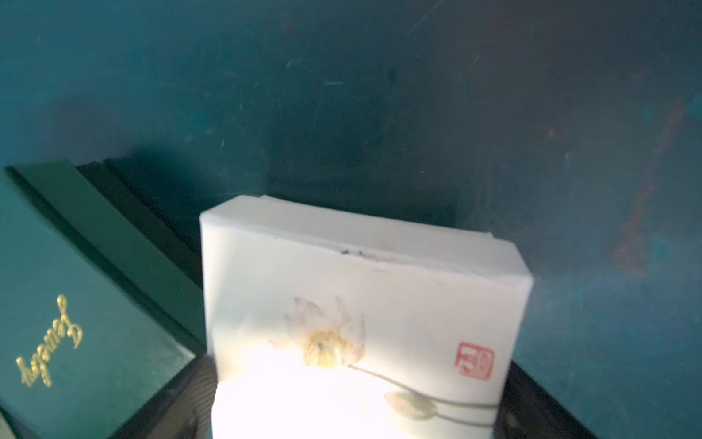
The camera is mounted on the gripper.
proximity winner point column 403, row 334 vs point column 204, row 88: point column 403, row 334
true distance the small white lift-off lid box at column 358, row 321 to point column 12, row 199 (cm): 11
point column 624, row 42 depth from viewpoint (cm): 9
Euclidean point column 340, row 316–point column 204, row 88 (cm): 9
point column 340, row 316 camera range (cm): 8
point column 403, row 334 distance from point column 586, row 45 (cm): 10
